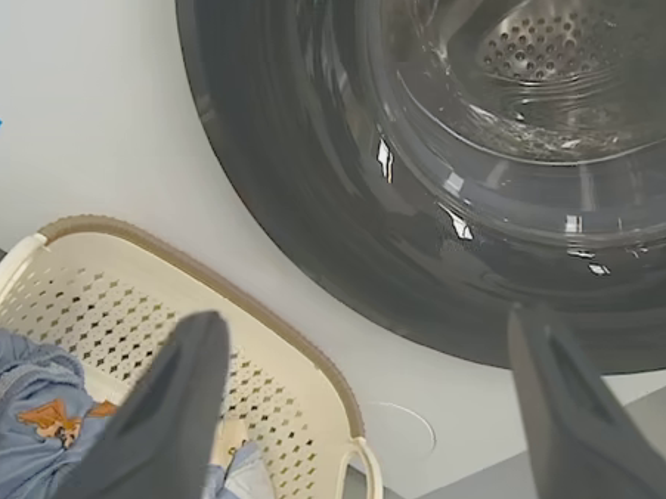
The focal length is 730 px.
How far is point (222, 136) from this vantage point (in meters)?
0.430

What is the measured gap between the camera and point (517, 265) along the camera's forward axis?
0.485 meters

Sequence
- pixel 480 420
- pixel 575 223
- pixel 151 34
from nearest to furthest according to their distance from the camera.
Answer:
pixel 151 34, pixel 575 223, pixel 480 420

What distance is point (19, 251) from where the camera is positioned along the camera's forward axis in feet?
1.416

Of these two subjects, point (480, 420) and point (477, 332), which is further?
point (480, 420)

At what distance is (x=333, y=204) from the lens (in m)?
0.453

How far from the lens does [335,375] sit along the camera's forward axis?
0.578 metres

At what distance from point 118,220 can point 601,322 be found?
0.336 metres

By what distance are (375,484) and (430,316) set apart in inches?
4.97

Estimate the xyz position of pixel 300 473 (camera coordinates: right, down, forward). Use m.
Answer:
(-0.023, 0.172, 0.575)

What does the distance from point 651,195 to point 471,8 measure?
180 mm

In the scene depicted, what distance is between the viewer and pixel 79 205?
0.522 metres

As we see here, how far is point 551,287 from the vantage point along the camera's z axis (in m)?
0.486

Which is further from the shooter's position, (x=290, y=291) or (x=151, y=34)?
(x=290, y=291)

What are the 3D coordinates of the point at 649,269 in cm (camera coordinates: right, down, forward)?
(21.1, 1.4, 47.3)

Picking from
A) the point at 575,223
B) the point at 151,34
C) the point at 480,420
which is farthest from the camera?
the point at 480,420

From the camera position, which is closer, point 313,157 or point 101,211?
point 313,157

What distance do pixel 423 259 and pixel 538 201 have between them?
0.098 meters

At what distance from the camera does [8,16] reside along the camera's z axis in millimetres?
426

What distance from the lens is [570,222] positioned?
499 millimetres

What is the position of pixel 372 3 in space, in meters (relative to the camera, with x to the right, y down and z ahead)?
(0.023, -0.141, 0.409)

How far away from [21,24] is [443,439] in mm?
474

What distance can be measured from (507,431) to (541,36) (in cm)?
35.9
